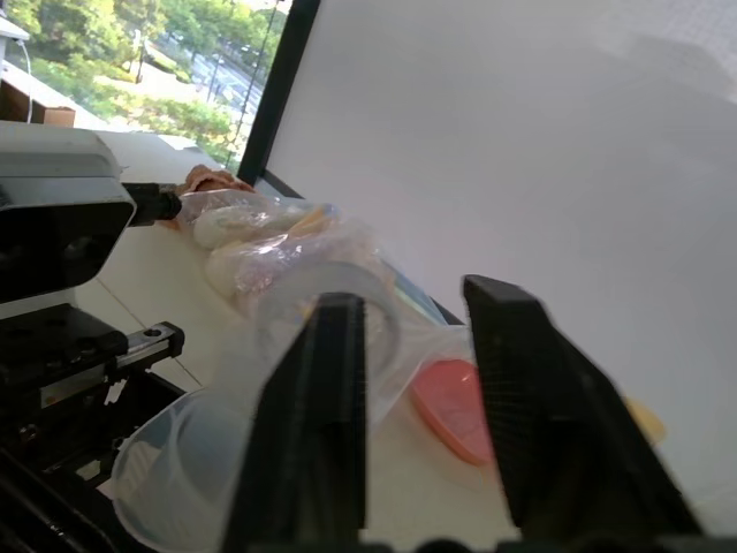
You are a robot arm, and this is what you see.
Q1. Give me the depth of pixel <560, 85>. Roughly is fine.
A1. approx. 0.64 meters

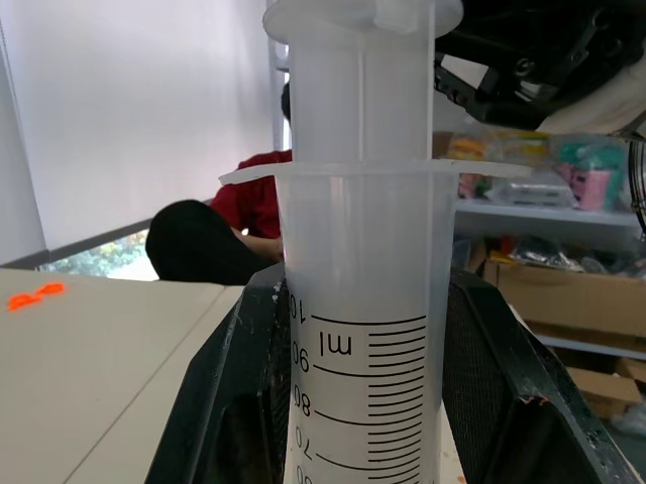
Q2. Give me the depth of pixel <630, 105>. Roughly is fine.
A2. approx. 0.14 meters

